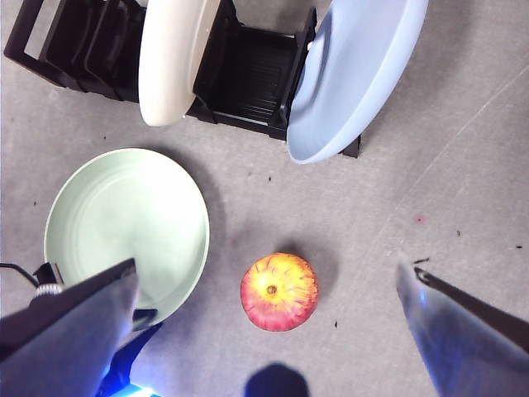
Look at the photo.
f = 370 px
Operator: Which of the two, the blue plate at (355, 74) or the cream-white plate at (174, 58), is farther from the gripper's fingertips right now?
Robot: blue plate
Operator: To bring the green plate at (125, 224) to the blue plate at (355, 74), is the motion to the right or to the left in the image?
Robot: right
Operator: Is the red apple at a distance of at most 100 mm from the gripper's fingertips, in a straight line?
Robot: No
